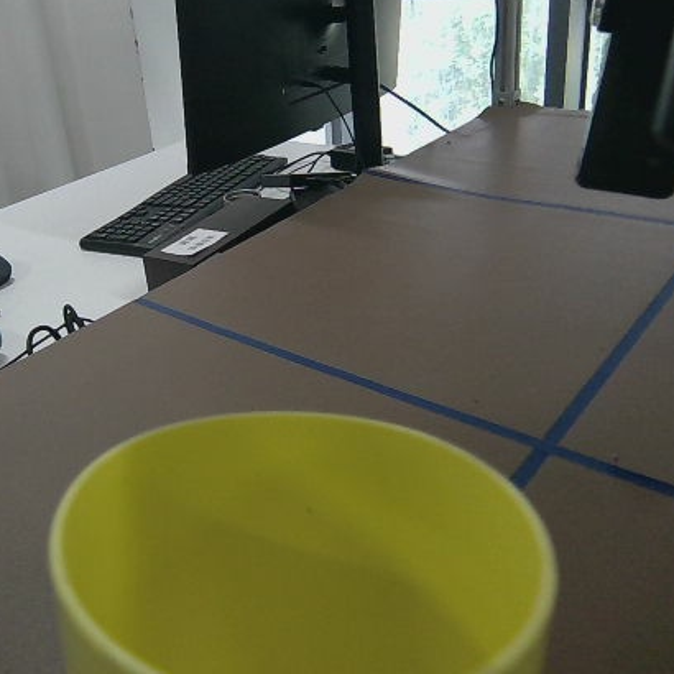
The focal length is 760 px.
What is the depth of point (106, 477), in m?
0.131
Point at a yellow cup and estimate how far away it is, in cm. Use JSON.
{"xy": [245, 543], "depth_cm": 14.5}
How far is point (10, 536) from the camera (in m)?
0.462
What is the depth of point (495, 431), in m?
0.498
